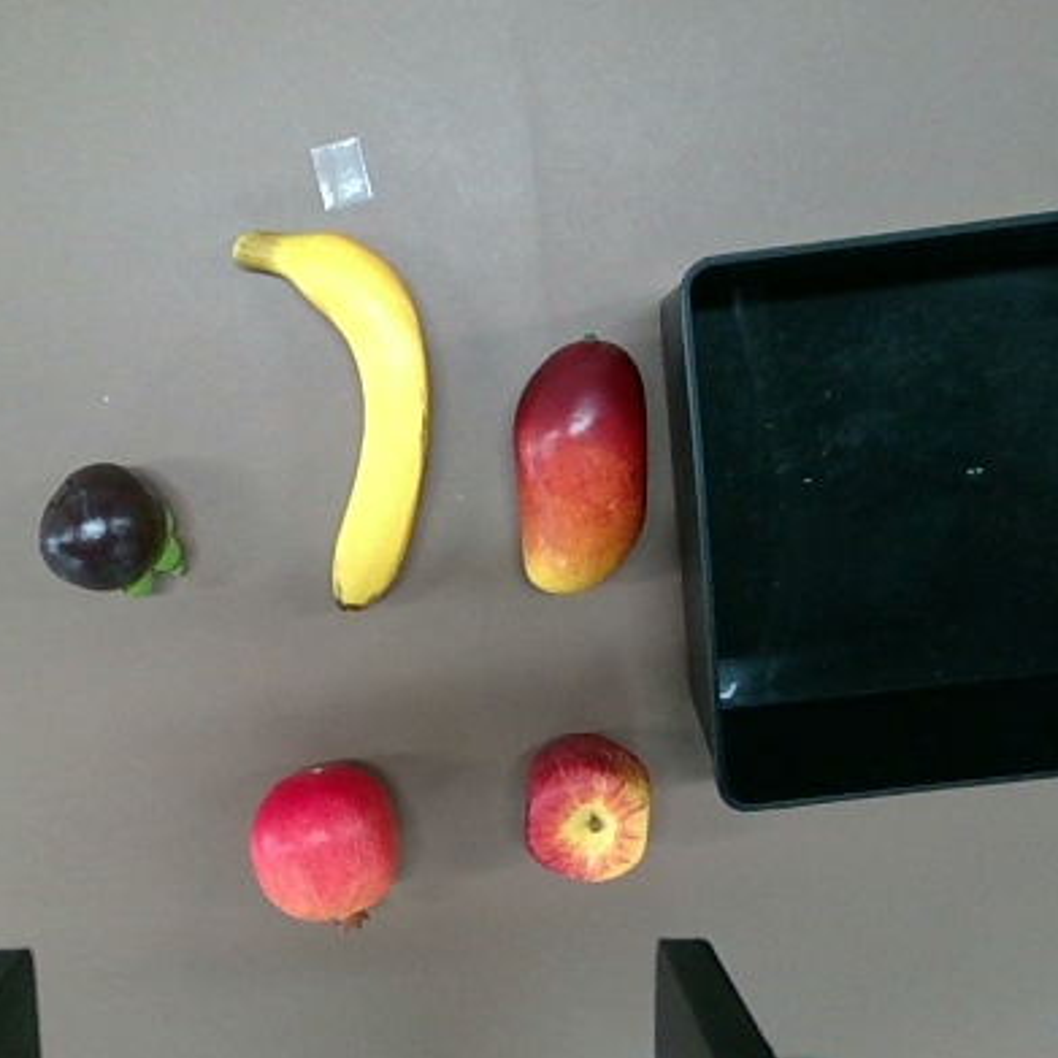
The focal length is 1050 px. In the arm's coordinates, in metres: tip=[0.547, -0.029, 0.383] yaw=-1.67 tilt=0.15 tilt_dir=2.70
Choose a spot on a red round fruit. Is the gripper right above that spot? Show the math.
Red round fruit: pixel (323, 837)
Where the gripper would land: (436, 519)
Offset right in the image ≈ -0.057 m
Offset up in the image ≈ -0.147 m
Image right, in the arm's axes = (cos(yaw), sin(yaw)) = (cos(-1.67), sin(-1.67)) = (-0.099, -0.995)
Image up, in the arm's axes = (-sin(yaw), cos(yaw)) = (0.995, -0.099)
Move = offset right · image right + offset up · image up = -0.057 · (-0.099, -0.995) + (-0.147) · (0.995, -0.099) = (-0.141, 0.071) m
Goal = tip + move = (0.547, -0.029) + (-0.141, 0.071) = (0.406, 0.042) m
Distance to move = √((-0.141)² + 0.071²) = 0.158 m
Lined up (within 0.02 m)? 0.158 ≥ 0.02, so no
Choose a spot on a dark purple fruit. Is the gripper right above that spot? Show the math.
Dark purple fruit: pixel (106, 531)
Where the gripper would land: (436, 519)
Offset right in the image ≈ -0.155 m
Offset up in the image ≈ 0.006 m
Image right, in the arm's axes = (cos(yaw), sin(yaw)) = (cos(-1.67), sin(-1.67)) = (-0.099, -0.995)
Image up, in the arm's axes = (-sin(yaw), cos(yaw)) = (0.995, -0.099)
Move = offset right · image right + offset up · image up = -0.155 · (-0.099, -0.995) + 0.006 · (0.995, -0.099) = (0.021, 0.154) m
Goal = tip + move = (0.547, -0.029) + (0.021, 0.154) = (0.568, 0.125) m
Distance to move = √(0.021² + 0.154²) = 0.155 m
Lined up (within 0.02 m)? 0.155 ≥ 0.02, so no
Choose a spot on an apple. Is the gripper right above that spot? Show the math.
Apple: pixel (588, 788)
Where the gripper would land: (436, 519)
Offset right in the image ≈ 0.074 m
Offset up in the image ≈ -0.123 m
Image right, in the arm's axes = (cos(yaw), sin(yaw)) = (cos(-1.67), sin(-1.67)) = (-0.099, -0.995)
Image up, in the arm's axes = (-sin(yaw), cos(yaw)) = (0.995, -0.099)
Move = offset right · image right + offset up · image up = 0.074 · (-0.099, -0.995) + (-0.123) · (0.995, -0.099) = (-0.130, -0.061) m
Goal = tip + move = (0.547, -0.029) + (-0.130, -0.061) = (0.417, -0.090) m
Distance to move = √((-0.130)² + (-0.061)²) = 0.144 m
Lined up (within 0.02 m)? 0.144 ≥ 0.02, so no
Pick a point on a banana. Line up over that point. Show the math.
Banana: pixel (336, 274)
Where the gripper would land: (436, 519)
Offset right in the image ≈ -0.043 m
Offset up in the image ≈ 0.122 m
Image right, in the arm's axes = (cos(yaw), sin(yaw)) = (cos(-1.67), sin(-1.67)) = (-0.099, -0.995)
Image up, in the arm's axes = (-sin(yaw), cos(yaw)) = (0.995, -0.099)
Move = offset right · image right + offset up · image up = -0.043 · (-0.099, -0.995) + 0.122 · (0.995, -0.099) = (0.126, 0.031) m
Goal = tip + move = (0.547, -0.029) + (0.126, 0.031) = (0.673, 0.002) m
Distance to move = √(0.126² + 0.031²) = 0.130 m
Already lined up (within 0.02 m)? 0.130 ≥ 0.02, so no
